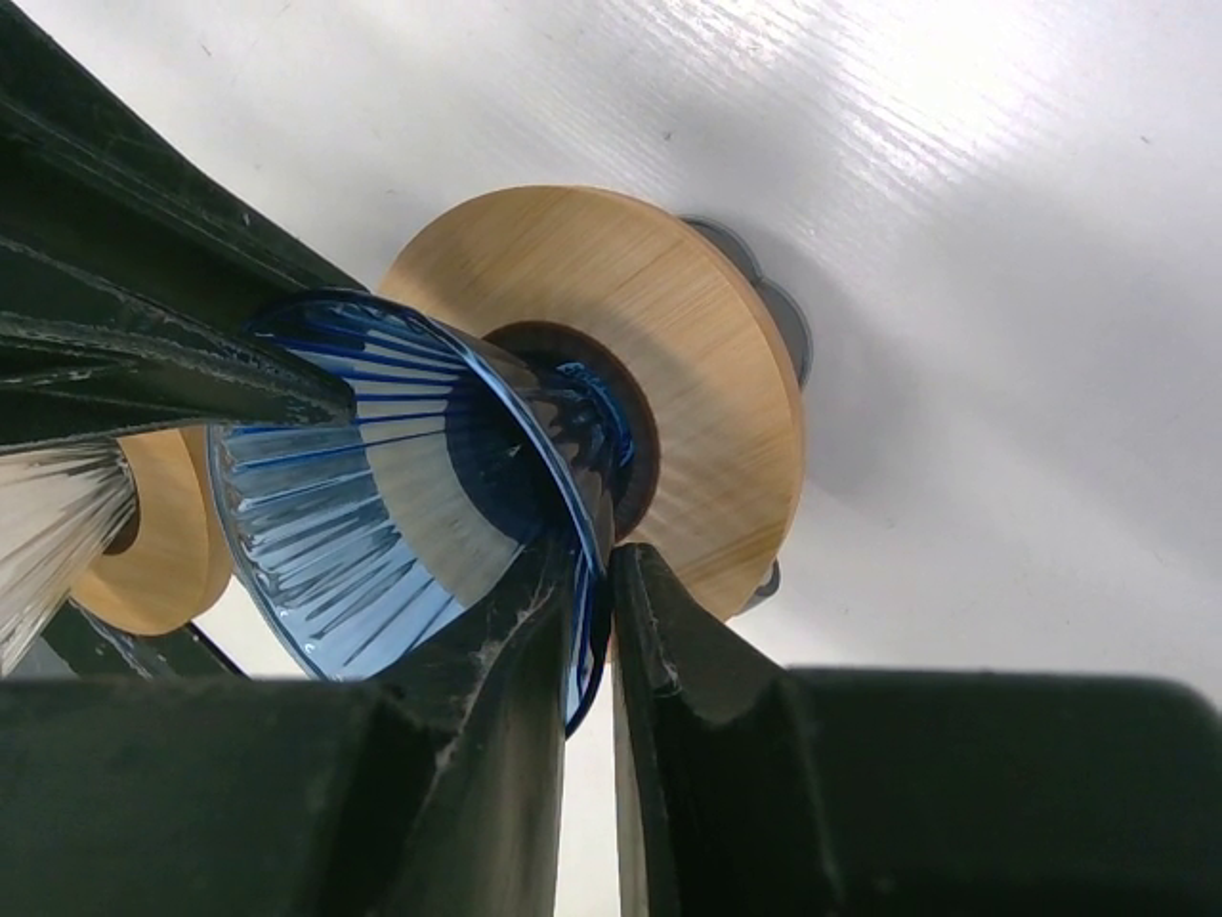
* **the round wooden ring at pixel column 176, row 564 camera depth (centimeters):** 24.7
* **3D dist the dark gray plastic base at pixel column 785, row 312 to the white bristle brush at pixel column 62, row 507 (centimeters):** 24.4
